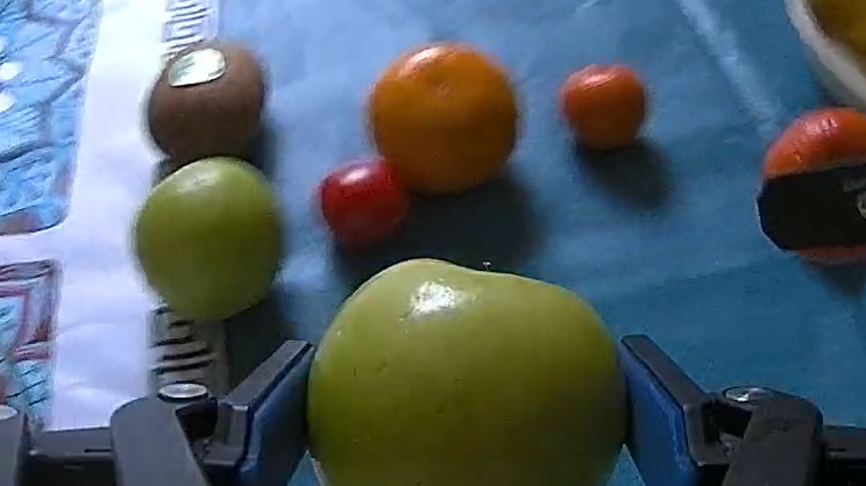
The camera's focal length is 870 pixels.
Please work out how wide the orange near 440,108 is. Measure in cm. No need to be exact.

approximately 5 cm

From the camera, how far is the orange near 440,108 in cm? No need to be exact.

approximately 31 cm

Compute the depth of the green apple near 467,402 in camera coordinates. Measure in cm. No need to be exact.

approximately 11 cm

